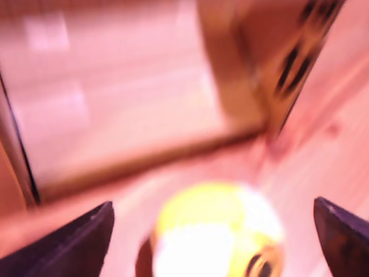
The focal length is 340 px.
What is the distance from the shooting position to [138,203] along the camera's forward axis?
6.53 inches

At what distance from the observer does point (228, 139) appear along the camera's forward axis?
0.629 feet

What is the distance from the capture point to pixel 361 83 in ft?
0.773

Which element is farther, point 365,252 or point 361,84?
point 361,84

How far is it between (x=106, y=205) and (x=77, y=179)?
1.81 inches

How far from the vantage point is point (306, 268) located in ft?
0.510

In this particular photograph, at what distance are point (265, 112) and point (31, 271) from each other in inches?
6.09

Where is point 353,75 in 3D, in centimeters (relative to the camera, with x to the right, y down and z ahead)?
(12.0, -4.5, 24.0)

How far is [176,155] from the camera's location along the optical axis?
0.183m

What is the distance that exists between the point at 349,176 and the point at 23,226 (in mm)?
165

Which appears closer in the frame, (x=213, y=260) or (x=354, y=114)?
(x=213, y=260)

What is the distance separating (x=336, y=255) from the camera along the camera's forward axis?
107mm

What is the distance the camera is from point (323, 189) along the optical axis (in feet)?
0.590

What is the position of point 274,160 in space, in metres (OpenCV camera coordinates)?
(0.050, 0.012, 0.188)

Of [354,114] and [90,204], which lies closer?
[90,204]

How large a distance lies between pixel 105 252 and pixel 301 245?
0.304 ft

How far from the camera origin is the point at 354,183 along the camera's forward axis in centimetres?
18.4
